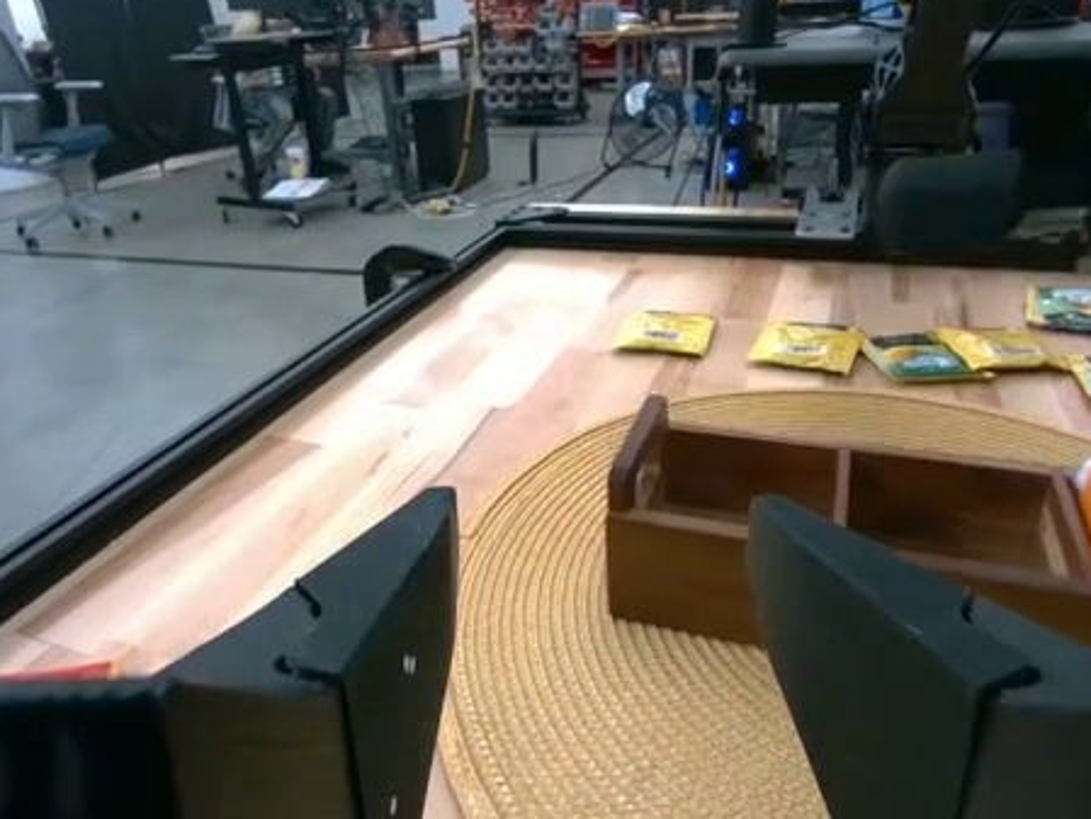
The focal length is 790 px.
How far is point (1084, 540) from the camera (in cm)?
28.6
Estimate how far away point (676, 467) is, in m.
0.347
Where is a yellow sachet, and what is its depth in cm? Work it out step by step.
Location: (657, 331)
Endpoints: (622, 328), (711, 337)
Apparent span = √((711 − 622)² + (337 − 328)²) = 89 px
Physical span ≈ 6.3 cm
Distance = focal length × physical span / apparent span = 790 × 6.3 / 89 = 55.9 cm
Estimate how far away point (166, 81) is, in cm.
470.9
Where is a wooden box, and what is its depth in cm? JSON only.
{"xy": [975, 516], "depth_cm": 32.1}
